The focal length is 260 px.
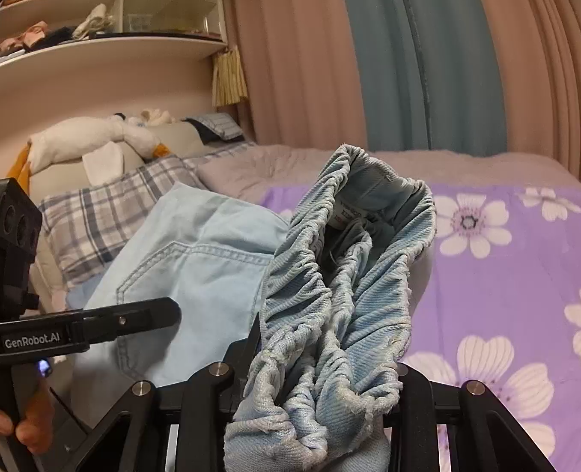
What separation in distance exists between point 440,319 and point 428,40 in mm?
1384

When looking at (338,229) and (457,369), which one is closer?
(338,229)

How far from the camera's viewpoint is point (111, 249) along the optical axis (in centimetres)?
65.8

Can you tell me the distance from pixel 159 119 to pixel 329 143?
98.7 cm

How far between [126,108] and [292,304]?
1.518m

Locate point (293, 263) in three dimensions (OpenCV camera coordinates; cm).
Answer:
(0.1, 0.9, 8.8)

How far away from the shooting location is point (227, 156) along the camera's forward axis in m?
1.107

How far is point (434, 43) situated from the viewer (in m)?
0.930

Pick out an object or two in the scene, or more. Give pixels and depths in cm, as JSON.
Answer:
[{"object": "bunched waistband", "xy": [343, 285], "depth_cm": 9.2}]

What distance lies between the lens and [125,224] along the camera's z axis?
0.727 metres

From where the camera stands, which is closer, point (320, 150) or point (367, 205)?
point (367, 205)

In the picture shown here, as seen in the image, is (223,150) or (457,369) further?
(223,150)

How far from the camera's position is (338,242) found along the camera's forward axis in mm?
110

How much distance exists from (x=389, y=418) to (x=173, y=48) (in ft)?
5.683

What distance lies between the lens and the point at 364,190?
10.5 centimetres

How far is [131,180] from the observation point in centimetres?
81.1

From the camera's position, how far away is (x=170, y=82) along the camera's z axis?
1.308 m

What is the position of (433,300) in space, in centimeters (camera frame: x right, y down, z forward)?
(21.3, 9.6, 34.7)
